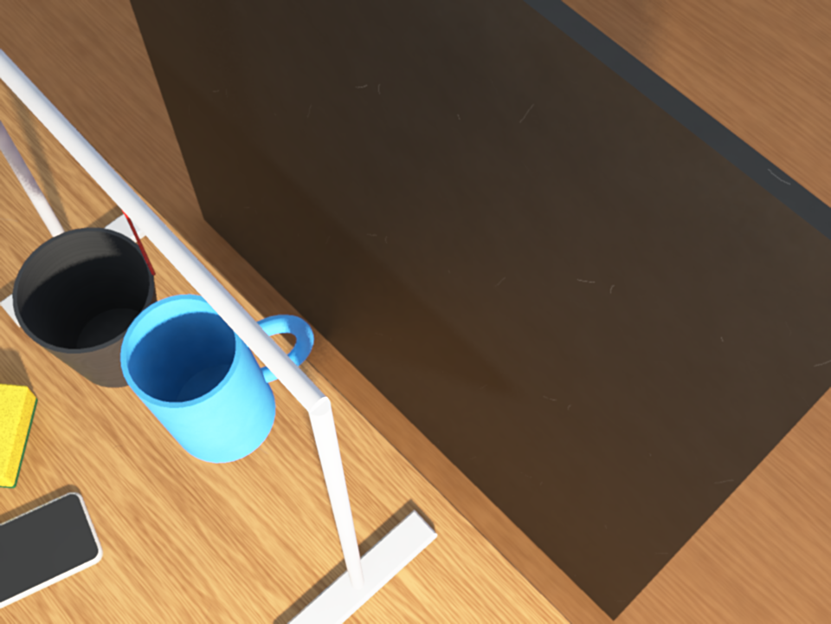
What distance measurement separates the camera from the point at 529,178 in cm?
98.7

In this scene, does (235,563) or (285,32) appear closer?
(235,563)

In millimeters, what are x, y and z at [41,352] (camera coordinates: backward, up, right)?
(-1072, -39, -359)

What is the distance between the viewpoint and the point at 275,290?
2005 mm

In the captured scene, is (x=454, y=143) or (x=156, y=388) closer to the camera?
(x=156, y=388)

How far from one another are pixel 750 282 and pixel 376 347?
966 millimetres

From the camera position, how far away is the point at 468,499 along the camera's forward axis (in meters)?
1.842

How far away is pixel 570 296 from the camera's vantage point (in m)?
1.085

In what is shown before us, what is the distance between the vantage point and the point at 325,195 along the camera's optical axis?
1445 millimetres

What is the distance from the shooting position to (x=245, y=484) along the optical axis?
1017 mm

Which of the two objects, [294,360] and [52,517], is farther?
[52,517]

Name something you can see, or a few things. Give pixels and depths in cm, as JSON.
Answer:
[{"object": "mug", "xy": [193, 364], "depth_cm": 69.1}]

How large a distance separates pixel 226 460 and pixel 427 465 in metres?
1.205

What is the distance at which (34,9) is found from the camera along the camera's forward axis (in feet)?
7.471

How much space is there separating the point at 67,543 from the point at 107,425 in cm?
11.6

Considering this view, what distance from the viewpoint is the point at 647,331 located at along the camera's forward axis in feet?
3.319

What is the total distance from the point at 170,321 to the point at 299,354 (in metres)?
0.079

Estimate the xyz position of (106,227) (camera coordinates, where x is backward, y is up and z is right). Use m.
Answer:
(-1.117, 0.085, -0.309)
